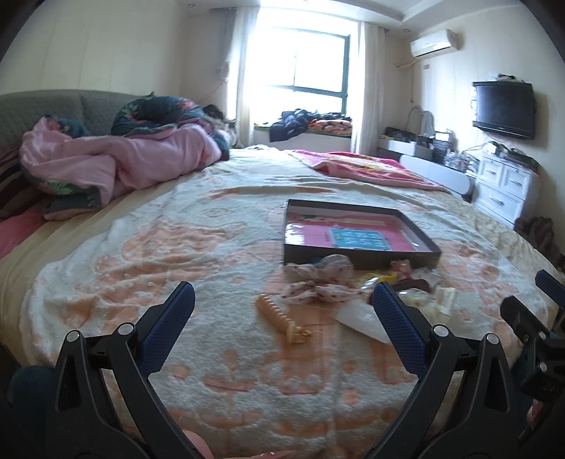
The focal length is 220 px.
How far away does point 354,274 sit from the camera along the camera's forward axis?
0.328 metres

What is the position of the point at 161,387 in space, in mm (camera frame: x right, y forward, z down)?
(-111, 135, 150)

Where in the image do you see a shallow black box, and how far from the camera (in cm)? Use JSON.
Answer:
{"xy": [360, 261], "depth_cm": 33.1}

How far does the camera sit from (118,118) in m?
0.822

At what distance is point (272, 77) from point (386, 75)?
5.877 ft

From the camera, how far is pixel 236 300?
0.251 metres

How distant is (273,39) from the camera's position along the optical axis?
102.22 inches

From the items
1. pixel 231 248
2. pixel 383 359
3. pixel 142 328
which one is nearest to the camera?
pixel 142 328

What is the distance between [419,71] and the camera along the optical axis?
2.058m

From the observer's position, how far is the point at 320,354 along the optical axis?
0.622 ft

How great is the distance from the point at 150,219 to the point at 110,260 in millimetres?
198

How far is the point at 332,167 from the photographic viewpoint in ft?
3.054

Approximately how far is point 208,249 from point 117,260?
0.177 meters

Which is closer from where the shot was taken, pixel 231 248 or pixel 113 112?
pixel 231 248

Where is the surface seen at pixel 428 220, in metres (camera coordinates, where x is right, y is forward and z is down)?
(0.454, 0.563, -0.015)

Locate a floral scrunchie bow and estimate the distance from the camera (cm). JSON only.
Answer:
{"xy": [318, 282], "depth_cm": 27.2}

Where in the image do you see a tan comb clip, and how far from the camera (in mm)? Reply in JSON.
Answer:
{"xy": [283, 318], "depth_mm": 220}

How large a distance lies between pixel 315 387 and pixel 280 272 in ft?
0.602

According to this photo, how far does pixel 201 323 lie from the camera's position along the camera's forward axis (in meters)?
0.214

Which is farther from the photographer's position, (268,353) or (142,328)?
(268,353)
